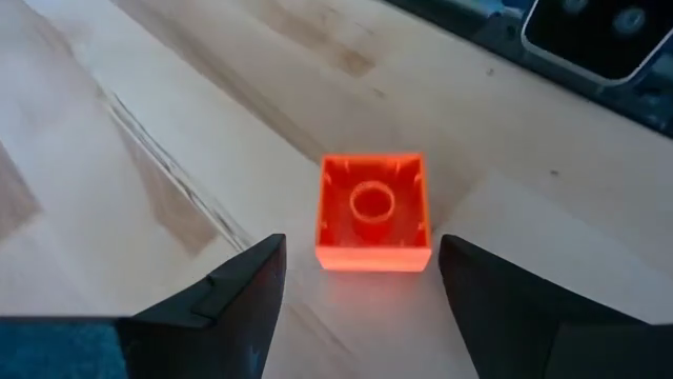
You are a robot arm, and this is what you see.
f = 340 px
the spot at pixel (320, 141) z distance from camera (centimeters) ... 13.5
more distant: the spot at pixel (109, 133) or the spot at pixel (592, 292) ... spot at pixel (109, 133)
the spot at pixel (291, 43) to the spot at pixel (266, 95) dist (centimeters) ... 3.4
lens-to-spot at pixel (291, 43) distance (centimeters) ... 16.5
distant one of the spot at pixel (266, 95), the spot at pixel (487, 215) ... spot at pixel (266, 95)
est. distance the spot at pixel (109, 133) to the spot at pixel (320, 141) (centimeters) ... 9.6
